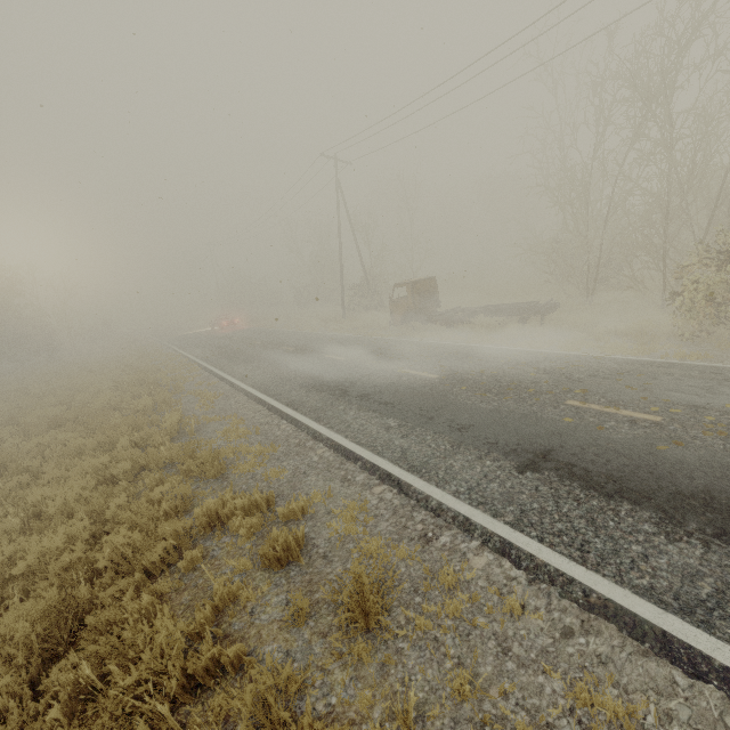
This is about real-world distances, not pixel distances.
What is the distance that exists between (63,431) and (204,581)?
989 cm

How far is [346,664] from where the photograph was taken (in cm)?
328

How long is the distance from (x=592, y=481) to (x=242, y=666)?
4515 mm

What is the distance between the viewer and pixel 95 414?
1213cm

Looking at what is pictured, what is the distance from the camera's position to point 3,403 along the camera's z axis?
1708 cm

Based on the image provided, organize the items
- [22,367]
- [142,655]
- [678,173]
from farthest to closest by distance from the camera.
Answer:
[22,367]
[678,173]
[142,655]

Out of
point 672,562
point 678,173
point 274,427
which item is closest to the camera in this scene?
point 672,562

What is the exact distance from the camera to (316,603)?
3.95m

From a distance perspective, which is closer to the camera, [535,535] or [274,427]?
[535,535]

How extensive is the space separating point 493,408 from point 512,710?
16.9ft

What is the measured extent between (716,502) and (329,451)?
5.66 metres

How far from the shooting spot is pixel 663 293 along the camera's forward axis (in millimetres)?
13461

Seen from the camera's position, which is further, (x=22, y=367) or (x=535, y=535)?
(x=22, y=367)

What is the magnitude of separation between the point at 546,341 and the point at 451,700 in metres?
11.6

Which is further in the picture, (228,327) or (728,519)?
(228,327)

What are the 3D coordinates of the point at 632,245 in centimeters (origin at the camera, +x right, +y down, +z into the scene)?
(1016, -453, 1386)

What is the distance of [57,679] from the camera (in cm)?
355

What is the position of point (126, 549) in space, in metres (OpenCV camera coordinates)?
(-3.14, 2.42, 4.79)

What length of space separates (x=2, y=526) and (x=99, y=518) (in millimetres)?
1536

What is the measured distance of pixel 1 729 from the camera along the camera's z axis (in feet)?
10.6

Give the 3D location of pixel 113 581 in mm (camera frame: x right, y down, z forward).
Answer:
(-3295, 2831, 4781)

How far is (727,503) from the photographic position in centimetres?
400

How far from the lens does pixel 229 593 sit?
418 cm
